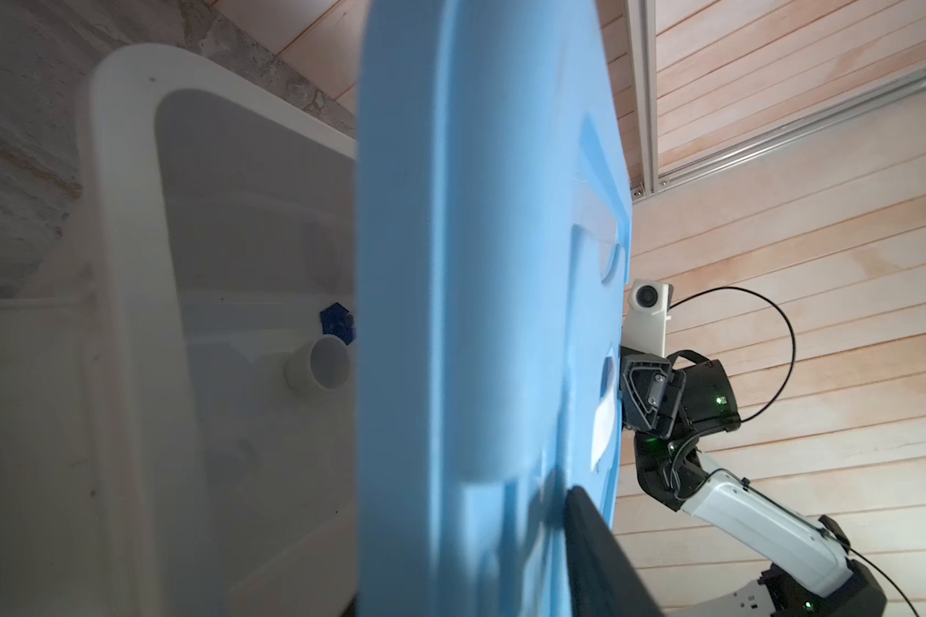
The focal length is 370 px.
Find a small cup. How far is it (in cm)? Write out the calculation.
Position in the image: (318, 365)
Opposite edges: (306, 343), (330, 391)
Apparent span = sqrt((330 - 306)^2 + (391 - 343)^2) = 54 px
Physical span: about 4.2 cm
Distance from the camera = focal length * physical span / apparent span = 370 * 4.2 / 54 = 28.8 cm
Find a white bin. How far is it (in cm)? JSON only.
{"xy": [168, 472], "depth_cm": 8.6}
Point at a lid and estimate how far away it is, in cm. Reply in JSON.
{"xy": [471, 529], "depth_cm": 5.8}
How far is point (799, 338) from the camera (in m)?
0.786
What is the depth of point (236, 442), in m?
0.259
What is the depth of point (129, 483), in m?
0.083
